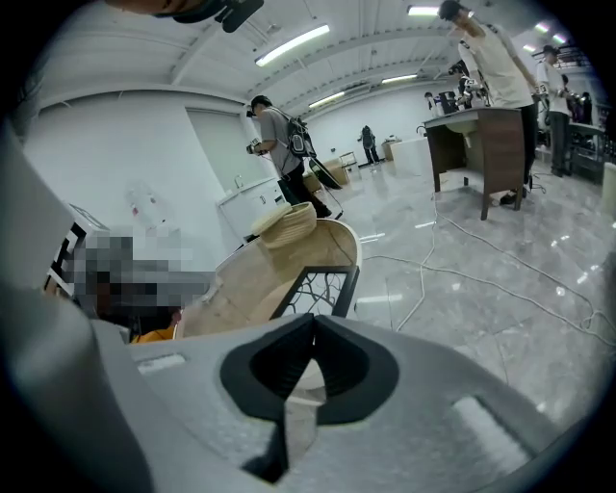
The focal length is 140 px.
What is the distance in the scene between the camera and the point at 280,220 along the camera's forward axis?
1.378 ft

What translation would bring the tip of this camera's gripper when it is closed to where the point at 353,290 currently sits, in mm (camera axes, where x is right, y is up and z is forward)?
(67, -18, 97)

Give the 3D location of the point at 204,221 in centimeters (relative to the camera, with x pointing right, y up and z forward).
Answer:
(-138.0, 25.1, 159.8)

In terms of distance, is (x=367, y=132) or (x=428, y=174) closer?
(x=428, y=174)

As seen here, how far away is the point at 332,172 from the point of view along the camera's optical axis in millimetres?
3385

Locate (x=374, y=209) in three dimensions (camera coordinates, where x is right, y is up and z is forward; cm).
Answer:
(68.5, 35.8, 152.9)

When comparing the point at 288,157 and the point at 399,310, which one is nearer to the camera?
the point at 399,310

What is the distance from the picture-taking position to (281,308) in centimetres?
22.6

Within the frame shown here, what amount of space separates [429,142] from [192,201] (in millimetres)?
2722

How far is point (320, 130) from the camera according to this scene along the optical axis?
472.3cm

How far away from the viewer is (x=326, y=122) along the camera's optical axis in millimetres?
4513

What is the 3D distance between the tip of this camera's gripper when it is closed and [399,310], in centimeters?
63.4

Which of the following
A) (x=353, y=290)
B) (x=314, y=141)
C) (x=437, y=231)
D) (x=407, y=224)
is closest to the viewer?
(x=353, y=290)

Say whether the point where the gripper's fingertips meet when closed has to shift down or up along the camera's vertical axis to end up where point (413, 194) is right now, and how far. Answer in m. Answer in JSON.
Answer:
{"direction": "up", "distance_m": 0.615}

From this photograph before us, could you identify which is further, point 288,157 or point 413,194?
point 413,194

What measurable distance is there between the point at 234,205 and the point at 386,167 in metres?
3.926

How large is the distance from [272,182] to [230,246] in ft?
4.145

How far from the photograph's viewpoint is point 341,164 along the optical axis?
3.308m

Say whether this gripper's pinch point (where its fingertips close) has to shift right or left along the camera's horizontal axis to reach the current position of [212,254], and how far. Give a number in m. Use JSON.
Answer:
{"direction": "left", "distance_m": 1.266}

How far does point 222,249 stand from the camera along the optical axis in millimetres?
1783

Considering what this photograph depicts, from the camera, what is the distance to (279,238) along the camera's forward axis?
17.64 inches

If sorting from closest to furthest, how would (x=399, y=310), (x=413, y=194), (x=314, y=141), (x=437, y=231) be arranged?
(x=399, y=310) < (x=437, y=231) < (x=413, y=194) < (x=314, y=141)

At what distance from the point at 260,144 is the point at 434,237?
64.23 inches

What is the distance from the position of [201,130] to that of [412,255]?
3.297 m

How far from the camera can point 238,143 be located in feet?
8.292

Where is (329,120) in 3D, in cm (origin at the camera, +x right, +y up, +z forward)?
(60.6, 444.3, 445.1)

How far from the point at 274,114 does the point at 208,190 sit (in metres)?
1.346
